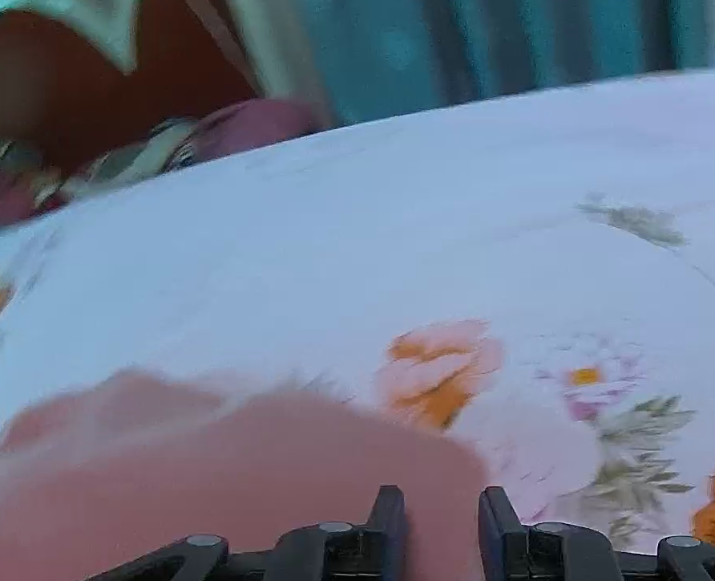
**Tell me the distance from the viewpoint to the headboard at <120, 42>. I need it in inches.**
53.2 inches

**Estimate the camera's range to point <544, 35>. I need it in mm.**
1096 millimetres

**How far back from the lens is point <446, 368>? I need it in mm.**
213 millimetres

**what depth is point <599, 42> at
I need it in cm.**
107.1 centimetres

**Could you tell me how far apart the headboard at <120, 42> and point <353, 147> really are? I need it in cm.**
126.8 centimetres

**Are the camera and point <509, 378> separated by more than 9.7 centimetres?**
yes

